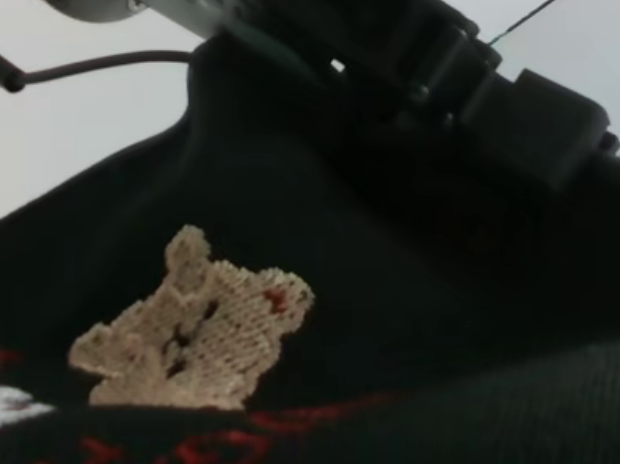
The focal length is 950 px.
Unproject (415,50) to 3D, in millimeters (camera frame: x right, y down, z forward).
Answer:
(18, -32, 164)

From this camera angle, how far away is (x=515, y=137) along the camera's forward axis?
0.159m

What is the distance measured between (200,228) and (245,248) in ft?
0.033

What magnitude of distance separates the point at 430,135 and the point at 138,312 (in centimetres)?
6.0

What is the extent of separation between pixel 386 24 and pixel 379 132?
2.1cm

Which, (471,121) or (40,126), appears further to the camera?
(40,126)

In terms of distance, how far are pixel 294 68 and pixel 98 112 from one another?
60.3 cm

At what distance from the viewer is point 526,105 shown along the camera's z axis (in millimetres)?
161

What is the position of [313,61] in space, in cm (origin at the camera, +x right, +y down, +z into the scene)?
(0.1, -3.2, 17.9)

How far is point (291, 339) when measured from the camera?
0.521 ft

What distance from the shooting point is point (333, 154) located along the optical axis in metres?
0.181

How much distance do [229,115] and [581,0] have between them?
2.423 ft

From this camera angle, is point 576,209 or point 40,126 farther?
point 40,126

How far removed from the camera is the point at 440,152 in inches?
6.71

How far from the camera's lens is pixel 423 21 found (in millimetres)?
164

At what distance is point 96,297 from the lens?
6.70 inches

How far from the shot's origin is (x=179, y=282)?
168 mm

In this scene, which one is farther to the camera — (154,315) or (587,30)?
(587,30)

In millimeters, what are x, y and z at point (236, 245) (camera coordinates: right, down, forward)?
(-13, 2, 169)

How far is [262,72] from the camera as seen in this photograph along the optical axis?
0.633ft

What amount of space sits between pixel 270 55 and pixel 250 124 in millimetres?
15
